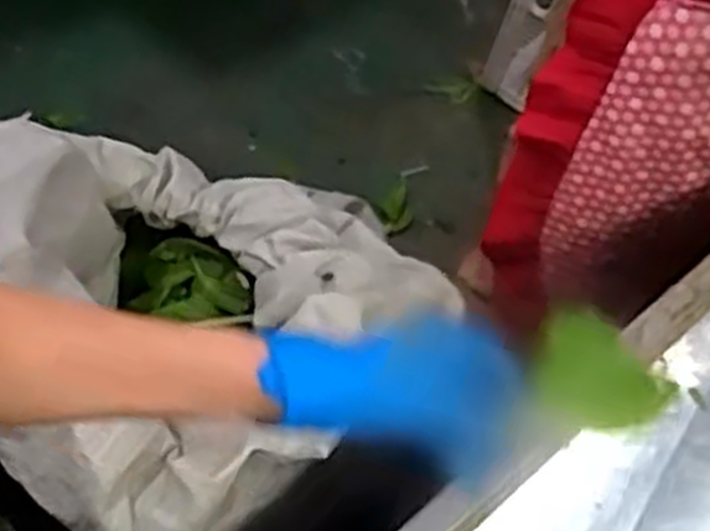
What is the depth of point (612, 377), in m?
0.512
